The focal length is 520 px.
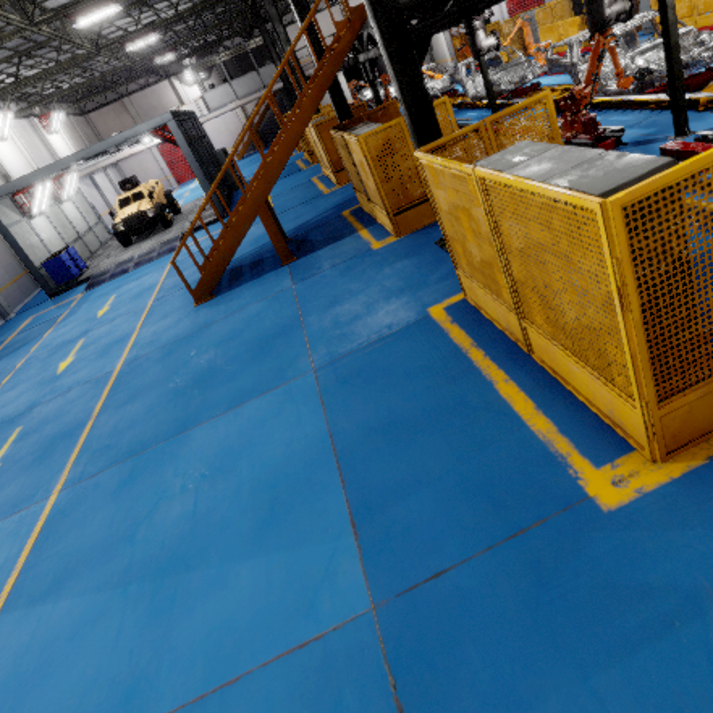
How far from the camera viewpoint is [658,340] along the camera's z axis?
355cm

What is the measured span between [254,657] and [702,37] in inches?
559

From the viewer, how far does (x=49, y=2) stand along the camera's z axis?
17982 mm

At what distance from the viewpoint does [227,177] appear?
27.9 meters

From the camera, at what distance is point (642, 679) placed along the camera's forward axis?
302 cm

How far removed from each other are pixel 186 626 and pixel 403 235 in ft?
27.4

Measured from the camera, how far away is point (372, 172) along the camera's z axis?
33.9 ft

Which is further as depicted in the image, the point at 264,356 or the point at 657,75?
the point at 657,75

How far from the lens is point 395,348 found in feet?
23.6

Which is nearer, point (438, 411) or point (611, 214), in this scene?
point (611, 214)

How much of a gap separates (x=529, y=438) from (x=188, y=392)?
591 centimetres

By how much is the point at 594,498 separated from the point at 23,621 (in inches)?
227

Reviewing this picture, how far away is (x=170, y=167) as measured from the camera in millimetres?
45893

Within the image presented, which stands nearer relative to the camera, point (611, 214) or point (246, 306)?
point (611, 214)

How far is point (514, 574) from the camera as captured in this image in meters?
3.85

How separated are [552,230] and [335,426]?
3481 mm

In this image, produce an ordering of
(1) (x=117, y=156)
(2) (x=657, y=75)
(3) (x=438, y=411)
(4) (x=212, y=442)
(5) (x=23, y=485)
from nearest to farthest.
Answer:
(3) (x=438, y=411) < (4) (x=212, y=442) < (5) (x=23, y=485) < (2) (x=657, y=75) < (1) (x=117, y=156)

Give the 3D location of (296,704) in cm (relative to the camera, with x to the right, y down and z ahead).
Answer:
(-40, 238, 379)

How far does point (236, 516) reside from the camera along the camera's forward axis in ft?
18.6

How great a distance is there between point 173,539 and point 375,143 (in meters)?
7.91

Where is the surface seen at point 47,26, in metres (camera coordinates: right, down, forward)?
(-10.47, -11.27, 17.36)

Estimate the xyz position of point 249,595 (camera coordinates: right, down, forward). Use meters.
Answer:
(-0.92, 2.07, 4.74)

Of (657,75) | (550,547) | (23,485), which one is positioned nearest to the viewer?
(550,547)
